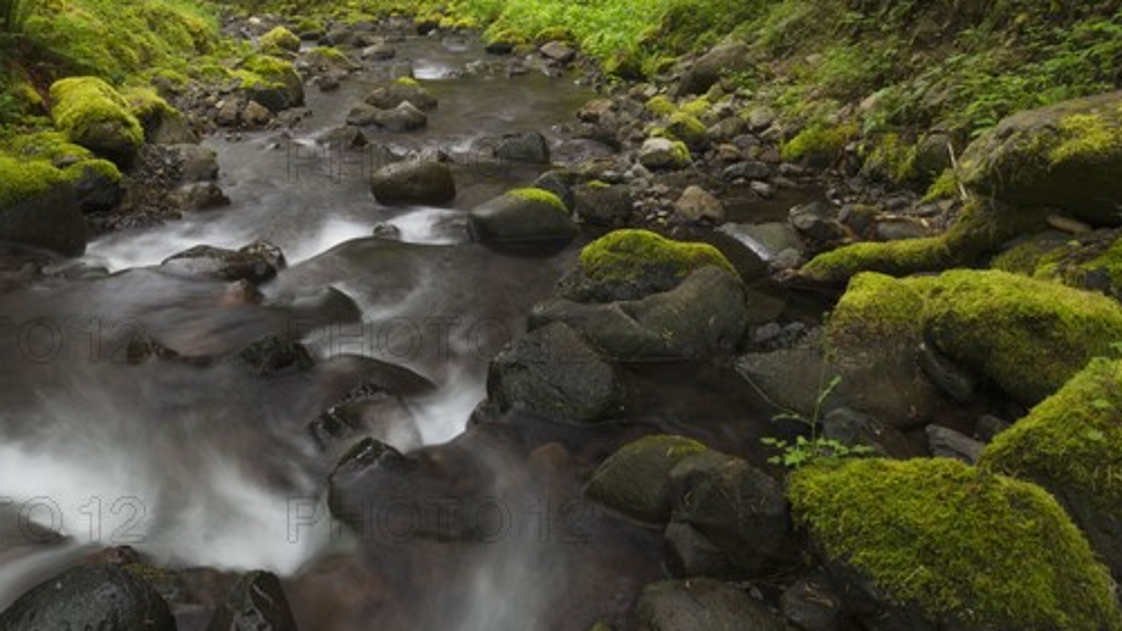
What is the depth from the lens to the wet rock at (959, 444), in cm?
341.2
